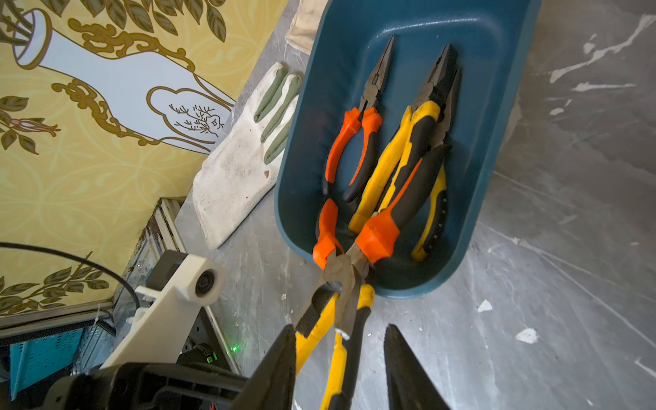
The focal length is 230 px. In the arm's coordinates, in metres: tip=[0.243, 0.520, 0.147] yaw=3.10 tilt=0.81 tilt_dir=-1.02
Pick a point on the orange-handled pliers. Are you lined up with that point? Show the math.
Orange-handled pliers: at (363, 117)
Where the gripper would land, going straight down: (410, 291)
Error right in the picture ≈ -0.035 m
Error up in the picture ≈ 0.160 m
Picture right, in the arm's axes = (cos(yaw), sin(yaw)) = (cos(3.10), sin(3.10)) = (-0.999, 0.042)
Picture up, in the arm's axes = (-sin(yaw), cos(yaw)) = (-0.042, -0.999)
Move = error right × picture right + error up × picture up = -0.035 × (-0.999, 0.042) + 0.160 × (-0.042, -0.999) = (0.028, -0.161) m
Goal = tip + move = (0.243, 0.520) + (0.028, -0.161) = (0.271, 0.359) m
Distance to move = √(0.028² + (-0.161)²) = 0.163 m
Lined up (within 0.02 m)? 0.163 ≥ 0.02, so no
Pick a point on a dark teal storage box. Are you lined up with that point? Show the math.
Dark teal storage box: at (486, 27)
Where the gripper would land, going straight down: (410, 291)
Error right in the picture ≈ 0.075 m
Error up in the picture ≈ 0.208 m
Picture right, in the arm's axes = (cos(yaw), sin(yaw)) = (cos(3.10), sin(3.10)) = (-0.999, 0.042)
Picture up, in the arm's axes = (-sin(yaw), cos(yaw)) = (-0.042, -0.999)
Move = error right × picture right + error up × picture up = 0.075 × (-0.999, 0.042) + 0.208 × (-0.042, -0.999) = (-0.084, -0.205) m
Goal = tip + move = (0.243, 0.520) + (-0.084, -0.205) = (0.159, 0.315) m
Distance to move = √((-0.084)² + (-0.205)²) = 0.222 m
Lined up (within 0.02 m)? 0.222 ≥ 0.02, so no
